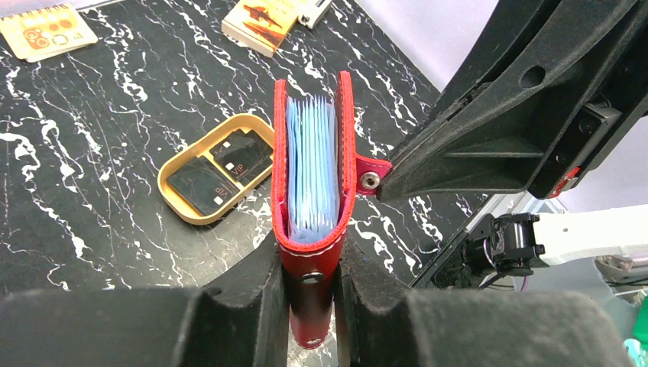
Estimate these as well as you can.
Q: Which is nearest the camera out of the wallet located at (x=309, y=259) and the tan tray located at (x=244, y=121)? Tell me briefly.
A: It's the wallet.
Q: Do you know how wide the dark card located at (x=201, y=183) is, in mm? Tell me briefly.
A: Approximately 84 mm.
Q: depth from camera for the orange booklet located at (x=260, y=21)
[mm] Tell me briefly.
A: It's roughly 634 mm from the lens.
